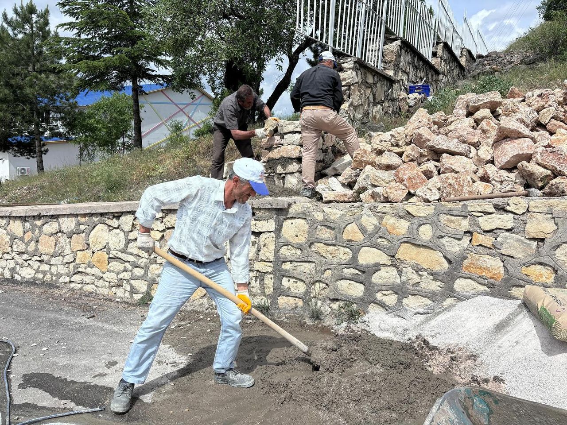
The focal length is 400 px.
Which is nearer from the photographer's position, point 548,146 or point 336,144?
point 548,146

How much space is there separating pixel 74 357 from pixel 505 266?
4096mm

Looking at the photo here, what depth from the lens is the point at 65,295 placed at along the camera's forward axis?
5.87 m

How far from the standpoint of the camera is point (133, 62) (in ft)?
49.4

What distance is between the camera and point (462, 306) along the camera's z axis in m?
3.48

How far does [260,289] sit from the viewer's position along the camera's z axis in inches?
181

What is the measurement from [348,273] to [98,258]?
12.1 ft

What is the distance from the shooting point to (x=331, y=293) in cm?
416

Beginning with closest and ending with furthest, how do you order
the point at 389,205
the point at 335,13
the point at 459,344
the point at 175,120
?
the point at 459,344, the point at 389,205, the point at 335,13, the point at 175,120

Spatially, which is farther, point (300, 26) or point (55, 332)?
point (300, 26)

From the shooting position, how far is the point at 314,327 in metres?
4.05

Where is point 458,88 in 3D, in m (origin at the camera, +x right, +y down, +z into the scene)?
(3.43, -2.43, 7.82)

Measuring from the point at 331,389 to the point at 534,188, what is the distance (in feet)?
8.55

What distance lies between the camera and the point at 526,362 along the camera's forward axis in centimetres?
278

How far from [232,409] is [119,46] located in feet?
52.2

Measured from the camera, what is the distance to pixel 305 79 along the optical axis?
200 inches

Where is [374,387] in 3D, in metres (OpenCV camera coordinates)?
(0.65, 1.24, 2.83)

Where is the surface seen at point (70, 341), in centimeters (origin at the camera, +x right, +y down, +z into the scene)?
(-230, 140, 430)

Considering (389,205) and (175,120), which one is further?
(175,120)

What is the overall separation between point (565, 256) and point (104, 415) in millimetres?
3724

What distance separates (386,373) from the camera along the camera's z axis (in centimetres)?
302

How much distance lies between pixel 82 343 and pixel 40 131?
1750cm

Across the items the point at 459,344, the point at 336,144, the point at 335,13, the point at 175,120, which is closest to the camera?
the point at 459,344
